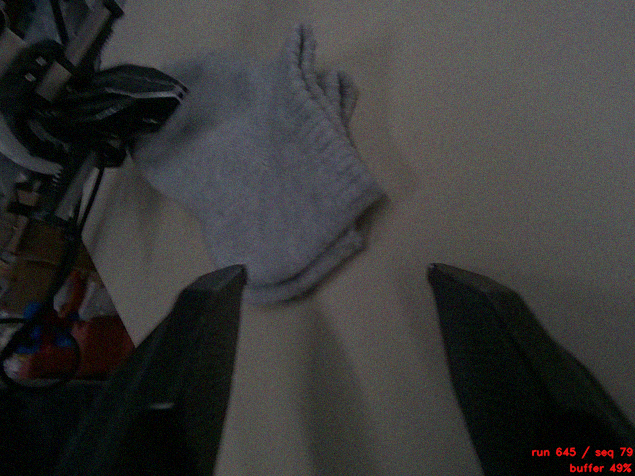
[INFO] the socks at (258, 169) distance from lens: 6 inches.
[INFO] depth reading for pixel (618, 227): 3 inches.
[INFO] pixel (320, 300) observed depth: 5 inches.
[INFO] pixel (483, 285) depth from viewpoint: 3 inches.
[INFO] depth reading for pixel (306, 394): 5 inches.
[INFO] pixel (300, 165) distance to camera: 5 inches.
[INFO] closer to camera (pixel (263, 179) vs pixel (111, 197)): Pixel (263, 179).
